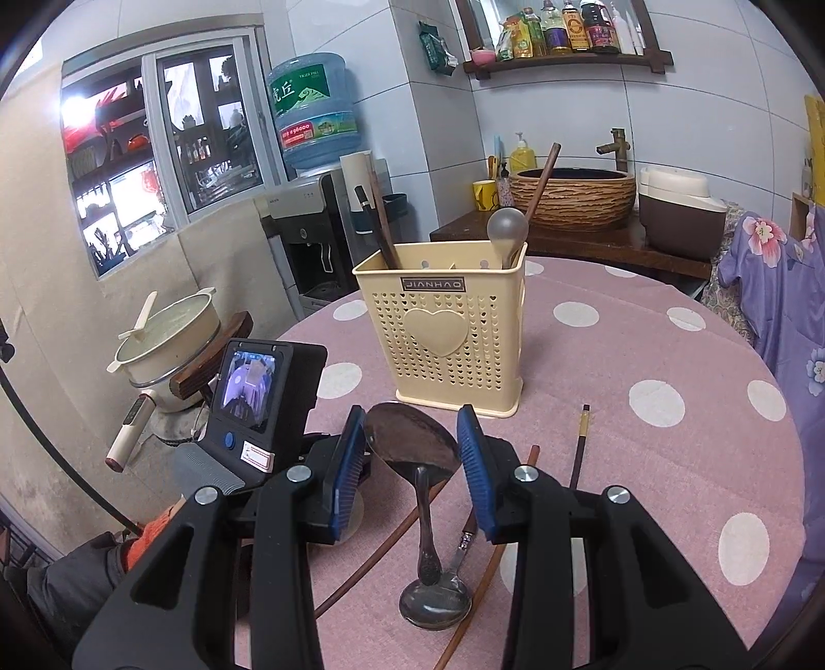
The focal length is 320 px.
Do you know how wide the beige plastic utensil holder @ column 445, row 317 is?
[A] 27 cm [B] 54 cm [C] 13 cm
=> [C]
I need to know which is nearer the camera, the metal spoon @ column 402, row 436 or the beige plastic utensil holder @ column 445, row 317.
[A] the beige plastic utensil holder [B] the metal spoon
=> [B]
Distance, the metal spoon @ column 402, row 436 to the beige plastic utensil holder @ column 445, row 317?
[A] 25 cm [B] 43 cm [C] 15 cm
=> [C]
